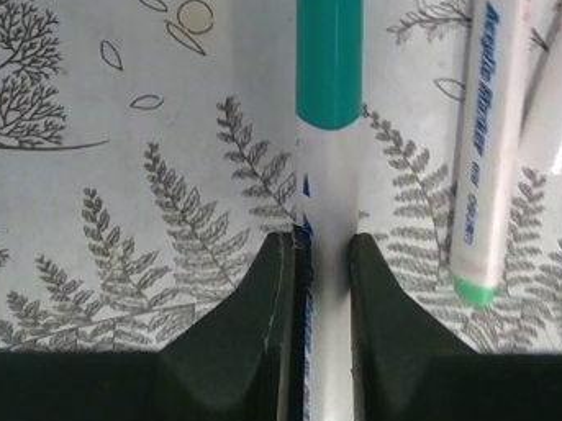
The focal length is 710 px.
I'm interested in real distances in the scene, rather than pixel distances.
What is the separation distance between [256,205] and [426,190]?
4.1 cm

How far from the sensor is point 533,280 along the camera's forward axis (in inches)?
7.14

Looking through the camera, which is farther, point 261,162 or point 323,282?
point 261,162

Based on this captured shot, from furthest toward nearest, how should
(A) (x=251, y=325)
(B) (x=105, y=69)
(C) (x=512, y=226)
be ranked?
(C) (x=512, y=226), (B) (x=105, y=69), (A) (x=251, y=325)

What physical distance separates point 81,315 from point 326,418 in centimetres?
6.4

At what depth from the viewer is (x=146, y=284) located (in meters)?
0.17

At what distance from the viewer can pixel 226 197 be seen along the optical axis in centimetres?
16.5

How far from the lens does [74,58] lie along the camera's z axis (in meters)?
0.15

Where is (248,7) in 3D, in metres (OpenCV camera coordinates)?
(-0.007, -0.042, 0.145)

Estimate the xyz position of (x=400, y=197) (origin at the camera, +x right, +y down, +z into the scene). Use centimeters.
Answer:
(2.9, -0.3, 16.7)

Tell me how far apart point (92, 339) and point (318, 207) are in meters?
0.07

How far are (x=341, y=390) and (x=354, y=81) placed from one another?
7.0cm

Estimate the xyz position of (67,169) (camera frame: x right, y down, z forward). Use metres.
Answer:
(-0.046, -0.009, 0.159)

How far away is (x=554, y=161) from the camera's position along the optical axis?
154 millimetres

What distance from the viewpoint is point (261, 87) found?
6.02 inches

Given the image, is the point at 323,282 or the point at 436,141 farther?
the point at 436,141

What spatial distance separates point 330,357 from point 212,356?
69 mm

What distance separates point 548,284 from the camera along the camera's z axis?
0.18m

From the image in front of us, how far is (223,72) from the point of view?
0.495ft

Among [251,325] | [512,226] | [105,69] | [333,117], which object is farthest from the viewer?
[512,226]

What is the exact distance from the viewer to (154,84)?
151mm

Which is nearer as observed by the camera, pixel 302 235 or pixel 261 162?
pixel 302 235

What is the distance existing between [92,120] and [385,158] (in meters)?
0.07
